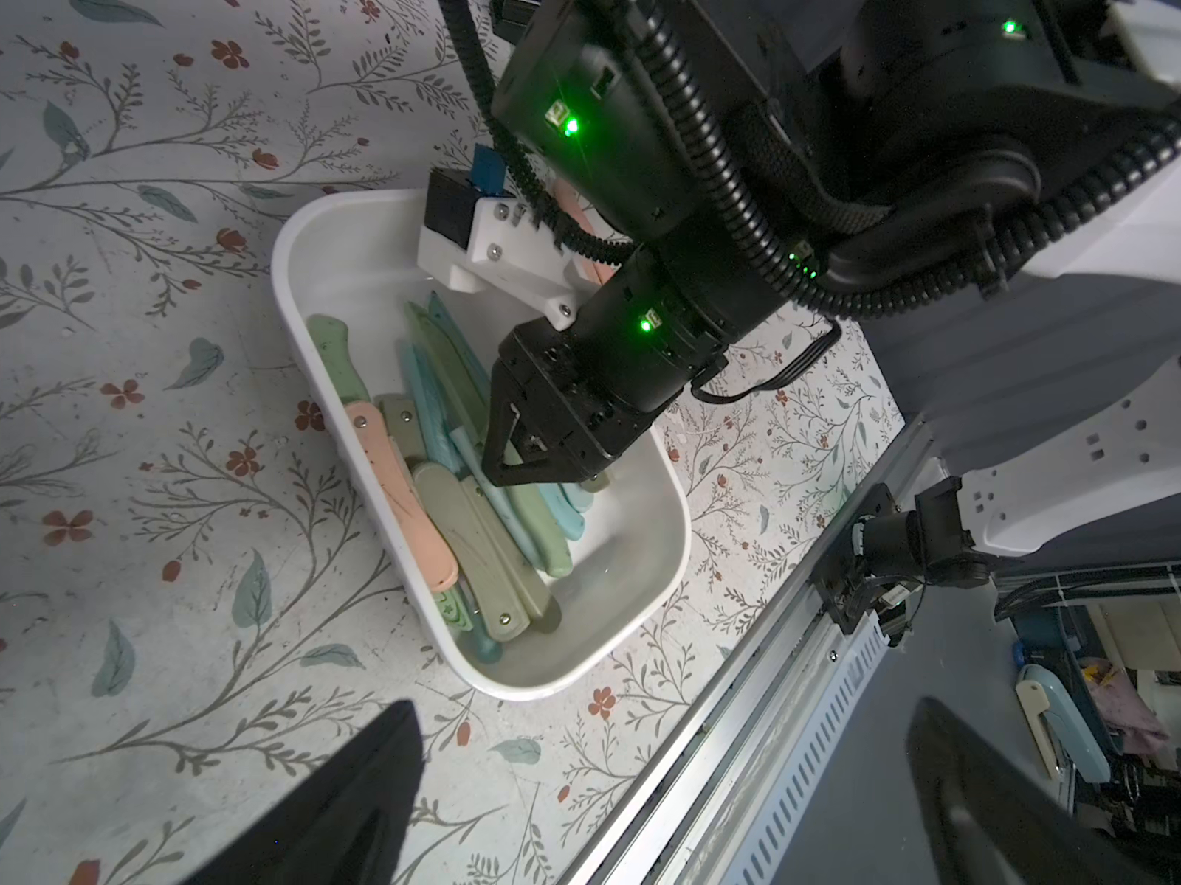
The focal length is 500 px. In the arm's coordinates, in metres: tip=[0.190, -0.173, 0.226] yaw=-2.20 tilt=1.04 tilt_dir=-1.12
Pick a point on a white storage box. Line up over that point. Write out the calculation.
White storage box: at (345, 247)
Where the gripper would land: (396, 687)
Offset right in the picture ≈ -0.068 m
Offset up in the picture ≈ 0.199 m
Picture right, in the arm's axes = (cos(yaw), sin(yaw)) = (cos(-2.20), sin(-2.20)) = (-0.589, -0.808)
Picture up, in the arm's axes = (-sin(yaw), cos(yaw)) = (0.808, -0.589)
Move = offset right * picture right + offset up * picture up = -0.068 * (-0.589, -0.808) + 0.199 * (0.808, -0.589) = (0.201, -0.062) m
Goal = tip + move = (0.190, -0.173) + (0.201, -0.062) = (0.391, -0.235) m
Distance to move = sqrt(0.201^2 + (-0.062)^2) = 0.210 m
Already lined up (within 0.02 m)? 0.210 >= 0.02, so no
